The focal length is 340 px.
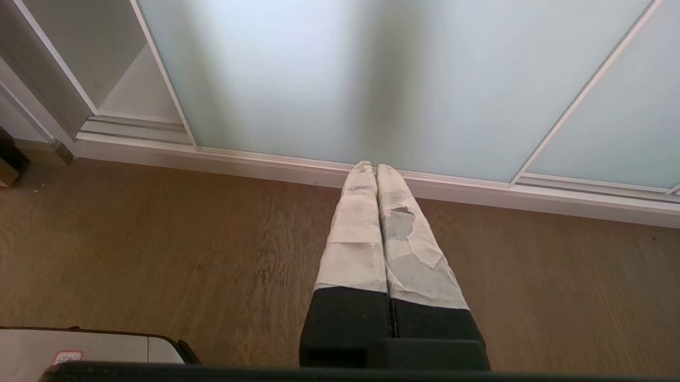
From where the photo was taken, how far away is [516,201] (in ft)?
2.886

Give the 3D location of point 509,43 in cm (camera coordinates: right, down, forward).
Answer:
(27.3, -24.4, 55.4)

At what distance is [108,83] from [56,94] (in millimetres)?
146

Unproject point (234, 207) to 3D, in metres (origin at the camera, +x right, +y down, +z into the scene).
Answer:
(-0.269, 0.038, 0.847)

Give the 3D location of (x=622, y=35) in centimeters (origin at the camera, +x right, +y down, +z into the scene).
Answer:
(44.1, -24.7, 53.2)

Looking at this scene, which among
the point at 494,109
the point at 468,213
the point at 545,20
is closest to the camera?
the point at 545,20

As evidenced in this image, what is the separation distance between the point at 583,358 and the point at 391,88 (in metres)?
0.705

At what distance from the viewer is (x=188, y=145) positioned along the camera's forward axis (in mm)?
855

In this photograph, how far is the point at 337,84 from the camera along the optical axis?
0.655 meters

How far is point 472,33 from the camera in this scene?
0.547 meters

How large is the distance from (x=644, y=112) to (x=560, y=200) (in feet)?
0.897

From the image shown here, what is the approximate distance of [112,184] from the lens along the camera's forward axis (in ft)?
2.801

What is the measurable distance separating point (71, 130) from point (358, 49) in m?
0.745

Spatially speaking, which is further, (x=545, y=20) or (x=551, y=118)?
(x=551, y=118)

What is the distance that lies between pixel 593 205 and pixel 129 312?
111.7 cm

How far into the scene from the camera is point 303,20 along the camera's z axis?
1.836 feet

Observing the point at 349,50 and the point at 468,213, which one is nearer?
the point at 349,50

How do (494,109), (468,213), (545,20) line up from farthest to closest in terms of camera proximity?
(468,213) → (494,109) → (545,20)

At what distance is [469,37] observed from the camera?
554mm

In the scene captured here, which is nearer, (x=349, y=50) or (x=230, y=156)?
(x=349, y=50)

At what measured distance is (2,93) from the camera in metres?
0.721

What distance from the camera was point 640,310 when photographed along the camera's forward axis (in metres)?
0.800

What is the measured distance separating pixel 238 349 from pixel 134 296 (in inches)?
9.98
